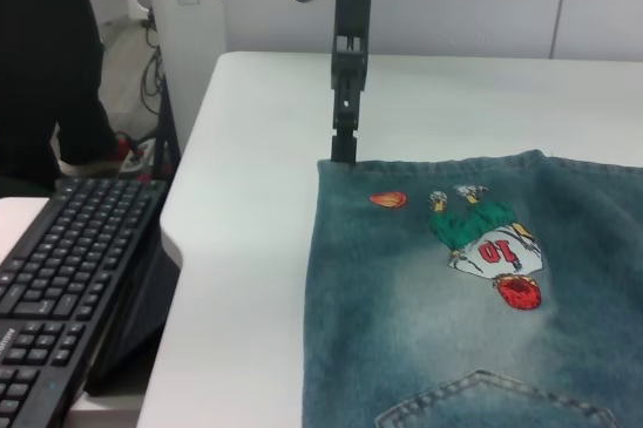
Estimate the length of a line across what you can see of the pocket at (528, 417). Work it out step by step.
Physical span ~ 12.5 cm
Edge pixels: (377, 417), (614, 417)
Apparent span = 614 - 377 = 237 px
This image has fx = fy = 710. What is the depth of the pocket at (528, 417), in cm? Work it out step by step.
Distance = focal length * physical span / apparent span = 710 * 12.5 / 237 = 37.4 cm
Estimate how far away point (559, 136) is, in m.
0.657
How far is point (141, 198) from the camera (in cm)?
84.7
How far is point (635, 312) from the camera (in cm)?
44.7
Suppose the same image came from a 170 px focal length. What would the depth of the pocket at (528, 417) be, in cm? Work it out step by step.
Distance = focal length * physical span / apparent span = 170 * 12.5 / 237 = 9.0 cm
